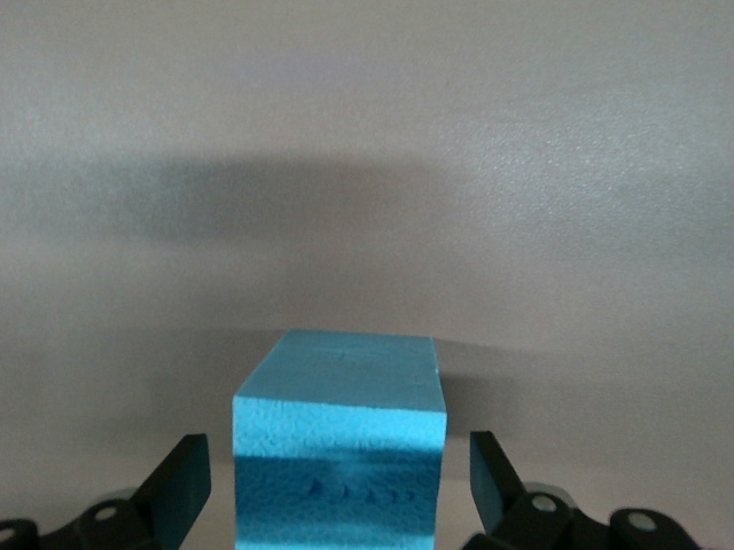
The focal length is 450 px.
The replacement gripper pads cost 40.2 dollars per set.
quick check: the point at (171,180) or the point at (323,521) closer to cam?
Answer:
the point at (323,521)
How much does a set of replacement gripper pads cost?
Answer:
40.2 dollars
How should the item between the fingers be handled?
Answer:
Close the fingers evenly on its two sides and squeeze gently, since it looks like foam that could dent.
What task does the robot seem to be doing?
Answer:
Grasping or releasing a block
Say which is more distant from the camera: the point at (366,228) or the light blue block at (341,453).
Answer:
the point at (366,228)
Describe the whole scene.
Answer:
A light blue block with a rough, foam-like texture sits at the bottom centre, between two black gripper fingers. Behind it is a plain greyish surface with soft shadows and a slight sheen.
Where along the depth axis is the point at (579,487), counting from the camera (centimetres)? Roughly is fine.
Answer:
19 cm
